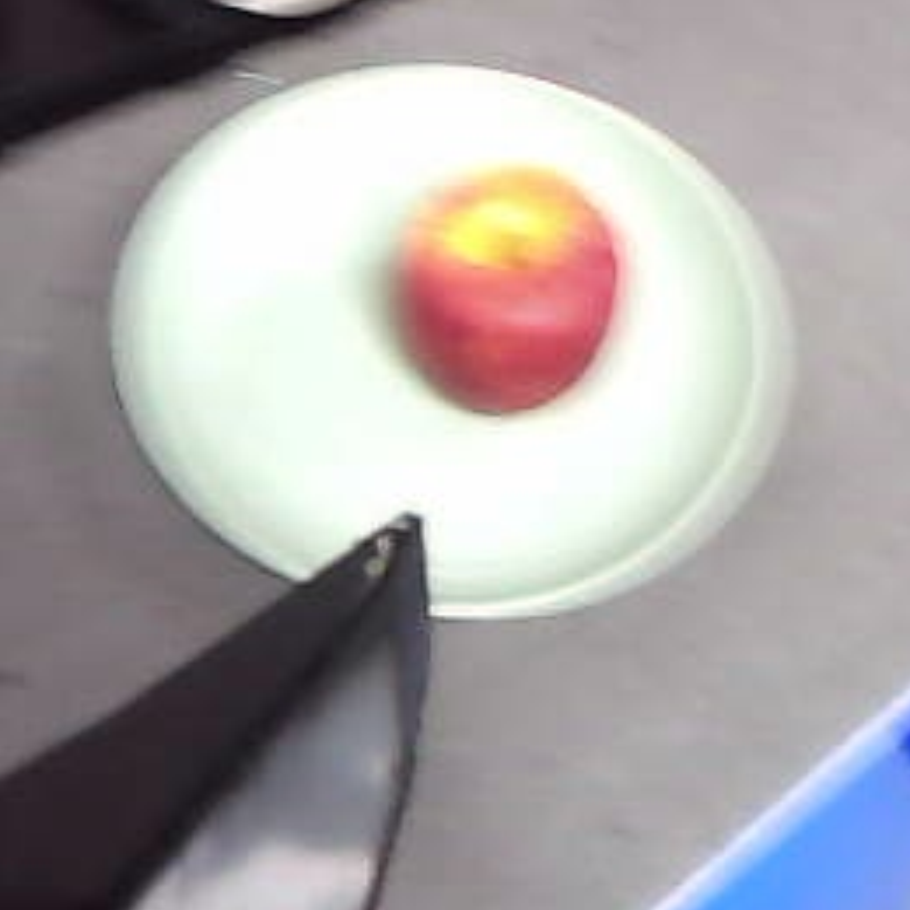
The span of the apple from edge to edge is 6.6 cm.
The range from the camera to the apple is 47.2 cm.
